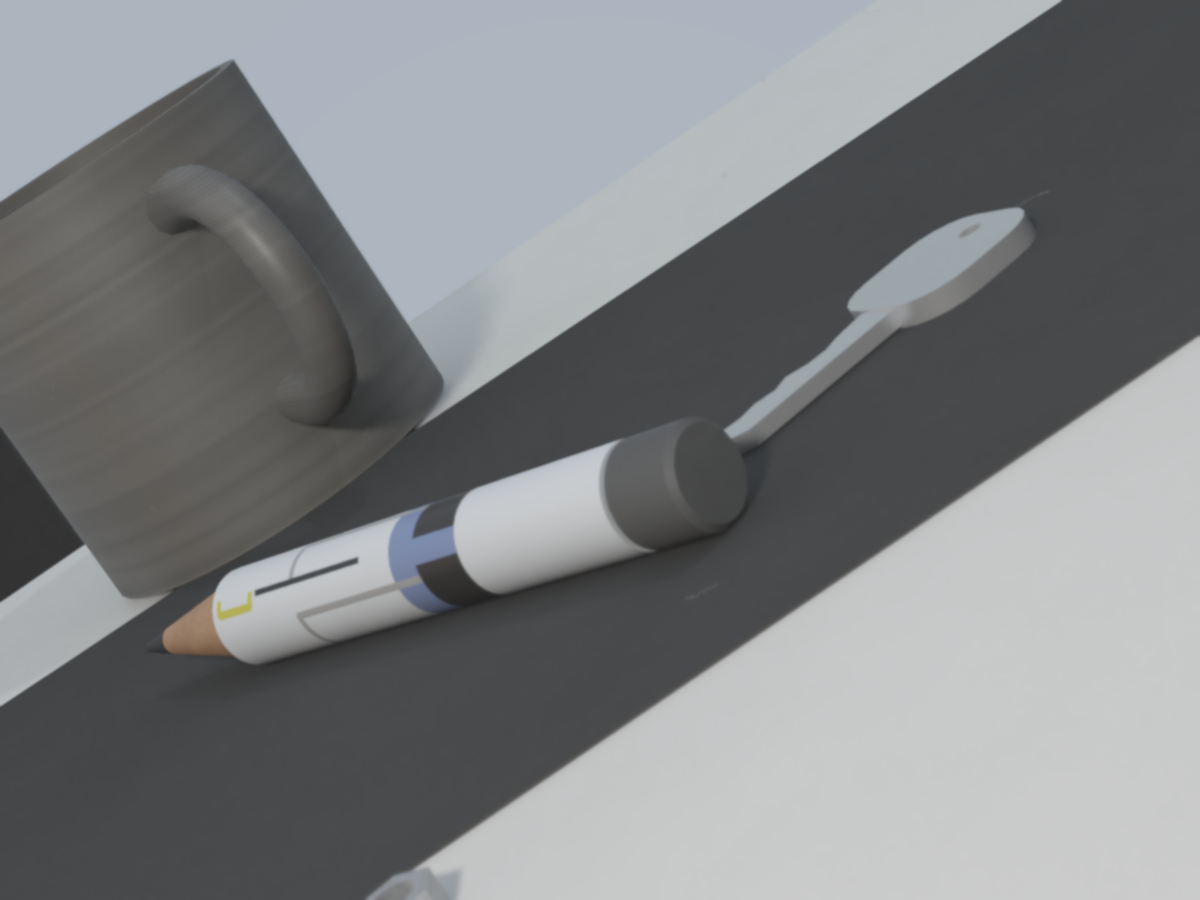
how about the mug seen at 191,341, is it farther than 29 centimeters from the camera yep
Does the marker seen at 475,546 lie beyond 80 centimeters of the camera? nope
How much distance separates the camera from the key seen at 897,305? 36.7 centimeters
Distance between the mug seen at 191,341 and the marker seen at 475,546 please 13.8 centimeters
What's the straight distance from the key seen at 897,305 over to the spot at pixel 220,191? 13.9 centimeters
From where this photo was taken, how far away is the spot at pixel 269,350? 47.8 centimeters
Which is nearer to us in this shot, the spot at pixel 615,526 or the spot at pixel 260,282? the spot at pixel 615,526
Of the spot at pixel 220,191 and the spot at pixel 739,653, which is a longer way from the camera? the spot at pixel 220,191
